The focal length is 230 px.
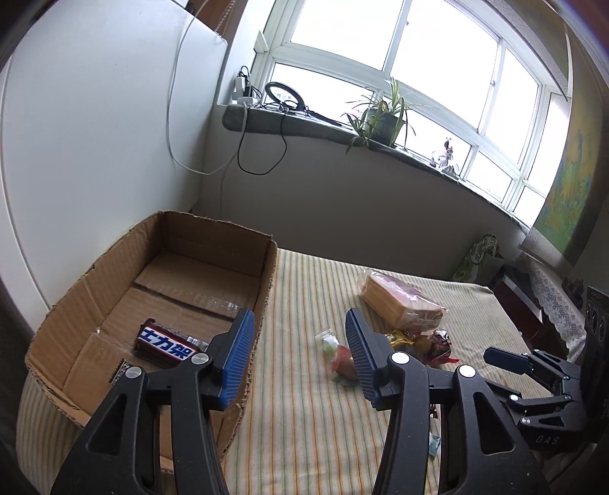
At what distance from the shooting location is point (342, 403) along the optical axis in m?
0.19

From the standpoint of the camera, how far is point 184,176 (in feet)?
1.74

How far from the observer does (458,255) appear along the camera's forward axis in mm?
879

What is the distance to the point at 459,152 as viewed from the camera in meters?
1.34

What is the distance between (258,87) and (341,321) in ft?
4.37

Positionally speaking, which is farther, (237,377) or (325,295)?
(325,295)

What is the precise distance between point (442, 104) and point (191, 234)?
5.760 feet

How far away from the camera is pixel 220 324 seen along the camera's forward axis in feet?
0.75

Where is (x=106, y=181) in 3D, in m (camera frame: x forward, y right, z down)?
(0.231, -0.270, -0.101)

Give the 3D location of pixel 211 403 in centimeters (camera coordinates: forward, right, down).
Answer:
(6.2, -2.9, 5.0)

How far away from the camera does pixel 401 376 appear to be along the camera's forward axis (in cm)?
6.7

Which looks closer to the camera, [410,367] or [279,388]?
[410,367]

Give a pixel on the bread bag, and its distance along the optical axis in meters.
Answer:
[400,300], 0.257 meters

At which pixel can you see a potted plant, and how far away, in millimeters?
[380,118], 600 millimeters

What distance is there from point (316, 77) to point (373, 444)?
5.069 feet

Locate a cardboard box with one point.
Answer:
[263, 274]

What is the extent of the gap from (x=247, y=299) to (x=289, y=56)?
138.9 centimetres

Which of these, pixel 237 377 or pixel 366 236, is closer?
pixel 237 377

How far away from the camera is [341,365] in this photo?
0.21m

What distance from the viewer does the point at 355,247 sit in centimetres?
82.9
